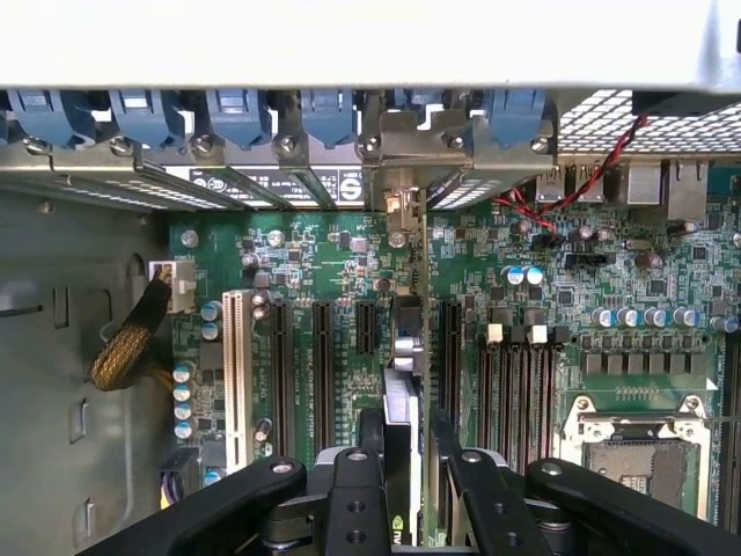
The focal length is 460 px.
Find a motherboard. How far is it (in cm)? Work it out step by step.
Pixel: (577, 348)
Edges: (174, 345), (727, 345)
Span in the image = 727 - 174 = 553 px
Actual span ≈ 27.5 cm
Distance = focal length * actual span / span in the image = 460 * 27.5 / 553 = 22.9 cm
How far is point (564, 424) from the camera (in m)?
0.226
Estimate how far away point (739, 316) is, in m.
0.224
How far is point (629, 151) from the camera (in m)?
0.185
